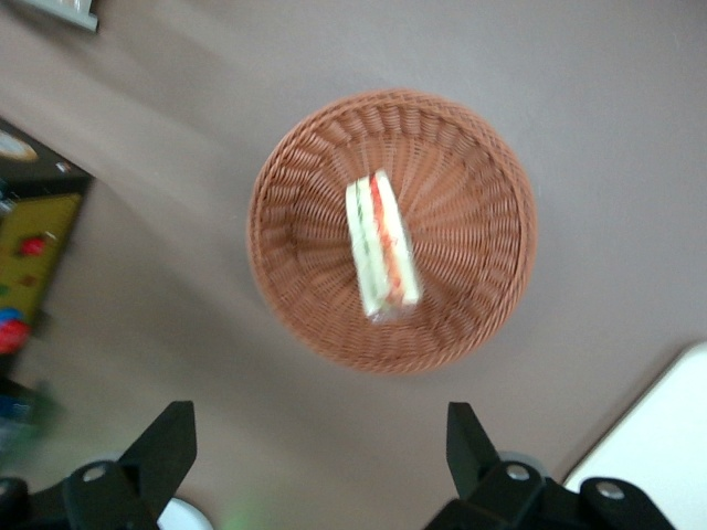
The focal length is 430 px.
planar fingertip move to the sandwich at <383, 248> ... right: 3.8 cm, up: 3.4 cm
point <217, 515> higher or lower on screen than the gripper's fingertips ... lower
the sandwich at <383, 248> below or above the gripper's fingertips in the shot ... above
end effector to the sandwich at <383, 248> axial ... 23.6 cm
